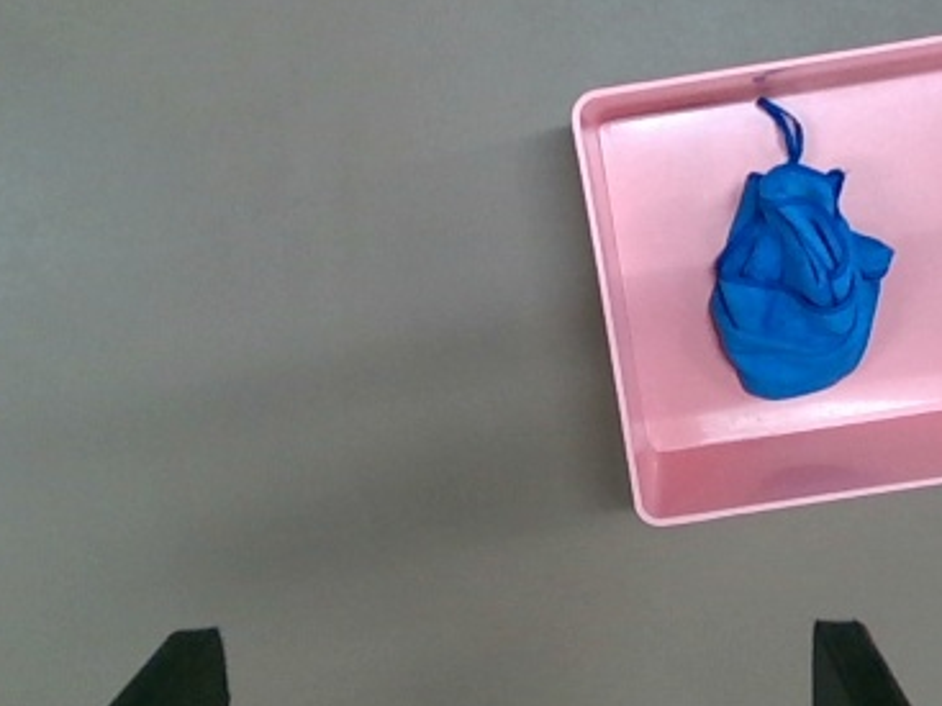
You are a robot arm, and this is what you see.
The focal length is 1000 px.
<question>need to line up on the thin blue material located at (799, 275), how much each way</question>
<answer>Right 14.0 centimetres, up 1.4 centimetres</answer>
<question>find the forward offset of the thin blue material located at (799, 275) from the fingertips along the approach axis</question>
<answer>42.4 centimetres</answer>
